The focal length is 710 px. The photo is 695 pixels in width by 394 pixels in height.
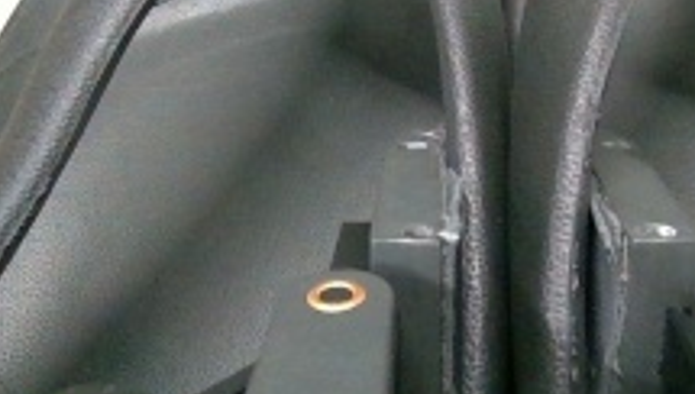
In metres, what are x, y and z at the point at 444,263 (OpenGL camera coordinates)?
(0.011, -0.007, -0.076)

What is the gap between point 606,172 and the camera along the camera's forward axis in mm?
84

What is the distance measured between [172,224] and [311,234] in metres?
0.028

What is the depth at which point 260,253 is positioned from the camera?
0.428ft

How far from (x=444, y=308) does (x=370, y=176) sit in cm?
6.1

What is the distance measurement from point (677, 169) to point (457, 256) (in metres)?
0.055

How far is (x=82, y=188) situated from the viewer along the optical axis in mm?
147

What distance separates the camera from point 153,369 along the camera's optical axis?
0.120 m

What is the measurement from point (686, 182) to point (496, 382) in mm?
53

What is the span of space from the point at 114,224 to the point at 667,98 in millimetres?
106

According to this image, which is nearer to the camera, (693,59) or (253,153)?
(693,59)

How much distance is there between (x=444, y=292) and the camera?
0.077 meters

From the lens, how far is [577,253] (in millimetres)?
78

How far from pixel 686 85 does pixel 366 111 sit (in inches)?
2.50

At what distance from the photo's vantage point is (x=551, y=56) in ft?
0.273

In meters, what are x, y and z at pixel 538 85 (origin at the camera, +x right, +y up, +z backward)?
(0.024, 0.014, -0.084)

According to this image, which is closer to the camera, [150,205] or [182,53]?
[150,205]

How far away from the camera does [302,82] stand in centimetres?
15.7

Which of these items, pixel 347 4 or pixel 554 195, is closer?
pixel 554 195

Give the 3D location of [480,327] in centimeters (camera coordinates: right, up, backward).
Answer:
(1.6, -1.5, -8.1)

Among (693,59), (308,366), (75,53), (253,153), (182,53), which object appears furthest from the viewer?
(182,53)

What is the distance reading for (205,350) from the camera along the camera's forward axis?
12.0 centimetres

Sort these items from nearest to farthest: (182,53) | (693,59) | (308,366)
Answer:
(308,366), (693,59), (182,53)
